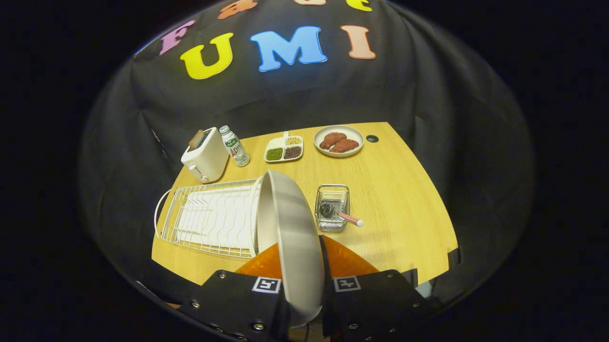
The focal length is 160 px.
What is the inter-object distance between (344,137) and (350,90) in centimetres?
38.1

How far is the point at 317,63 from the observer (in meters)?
0.57

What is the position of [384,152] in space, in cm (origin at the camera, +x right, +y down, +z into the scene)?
(29.4, -11.1, 55.6)

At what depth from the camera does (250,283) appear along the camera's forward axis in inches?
2.37

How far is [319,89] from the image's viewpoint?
0.70 m

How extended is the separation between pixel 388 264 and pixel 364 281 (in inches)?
13.12

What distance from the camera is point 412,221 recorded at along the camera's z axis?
352 millimetres

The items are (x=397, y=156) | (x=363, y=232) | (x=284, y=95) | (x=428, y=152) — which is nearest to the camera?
(x=363, y=232)

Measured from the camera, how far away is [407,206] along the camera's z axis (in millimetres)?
387

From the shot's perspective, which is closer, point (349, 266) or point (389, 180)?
point (349, 266)

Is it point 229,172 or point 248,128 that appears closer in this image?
point 229,172

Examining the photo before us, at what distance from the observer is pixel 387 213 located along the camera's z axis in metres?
0.39

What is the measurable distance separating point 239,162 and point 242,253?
1.304 ft

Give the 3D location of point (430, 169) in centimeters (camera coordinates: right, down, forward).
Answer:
(82.1, -5.8, 81.6)

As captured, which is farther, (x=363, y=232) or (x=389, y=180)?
(x=389, y=180)

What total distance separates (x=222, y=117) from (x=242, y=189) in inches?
21.27

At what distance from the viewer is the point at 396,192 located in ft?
1.41

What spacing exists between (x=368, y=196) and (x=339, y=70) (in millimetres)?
721

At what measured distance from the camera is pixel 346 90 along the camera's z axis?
71.5 centimetres

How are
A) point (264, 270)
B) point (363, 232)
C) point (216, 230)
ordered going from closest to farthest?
point (264, 270) < point (363, 232) < point (216, 230)

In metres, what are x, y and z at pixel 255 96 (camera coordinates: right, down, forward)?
(-0.274, -0.477, 0.663)

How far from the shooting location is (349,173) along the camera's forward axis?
1.680 ft

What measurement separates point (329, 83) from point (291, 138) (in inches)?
15.99
